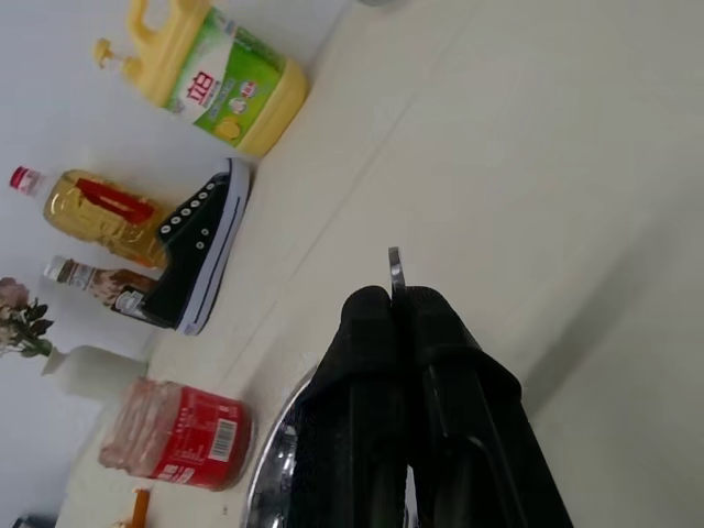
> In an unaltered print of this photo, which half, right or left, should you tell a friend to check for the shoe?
left
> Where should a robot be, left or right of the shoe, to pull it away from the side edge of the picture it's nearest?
right
